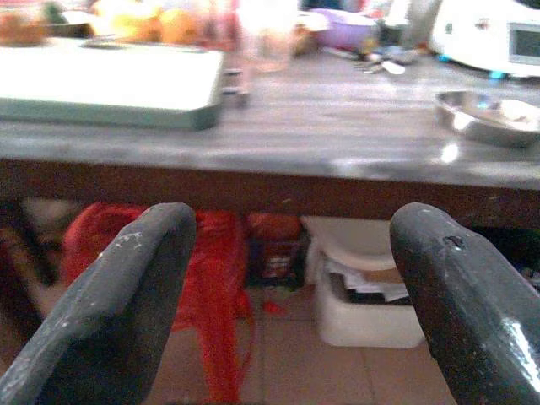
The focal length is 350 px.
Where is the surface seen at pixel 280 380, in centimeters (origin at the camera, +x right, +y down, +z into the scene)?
(2.4, 46.4, 86.7)

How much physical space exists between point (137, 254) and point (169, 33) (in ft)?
2.05

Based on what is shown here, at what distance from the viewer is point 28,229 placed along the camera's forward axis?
90.3cm

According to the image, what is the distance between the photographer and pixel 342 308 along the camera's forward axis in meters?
0.83

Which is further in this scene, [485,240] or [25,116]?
[25,116]

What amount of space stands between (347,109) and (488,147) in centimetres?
17.0

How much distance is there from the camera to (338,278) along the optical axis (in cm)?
85.1

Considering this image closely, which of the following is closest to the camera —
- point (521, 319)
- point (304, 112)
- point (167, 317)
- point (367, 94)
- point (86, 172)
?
point (521, 319)

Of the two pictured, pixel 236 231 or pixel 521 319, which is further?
pixel 236 231

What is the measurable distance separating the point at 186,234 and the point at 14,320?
0.58 m

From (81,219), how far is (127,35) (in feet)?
1.06

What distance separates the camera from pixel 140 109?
32.8cm

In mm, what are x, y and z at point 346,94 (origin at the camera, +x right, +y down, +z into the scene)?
(111, -156, 502)

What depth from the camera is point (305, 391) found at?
2.793 feet

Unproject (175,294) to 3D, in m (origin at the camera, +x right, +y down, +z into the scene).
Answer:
(-0.024, 0.023, 0.084)

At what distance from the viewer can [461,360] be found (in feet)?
0.21

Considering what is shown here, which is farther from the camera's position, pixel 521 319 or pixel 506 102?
pixel 506 102

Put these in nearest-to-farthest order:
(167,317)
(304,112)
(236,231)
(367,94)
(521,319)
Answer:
(521,319) → (167,317) → (304,112) → (367,94) → (236,231)

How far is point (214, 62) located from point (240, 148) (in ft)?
0.72

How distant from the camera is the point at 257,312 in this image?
1.01 m

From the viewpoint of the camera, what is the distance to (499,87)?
0.63m

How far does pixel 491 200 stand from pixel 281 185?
213 millimetres

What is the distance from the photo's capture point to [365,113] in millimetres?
435
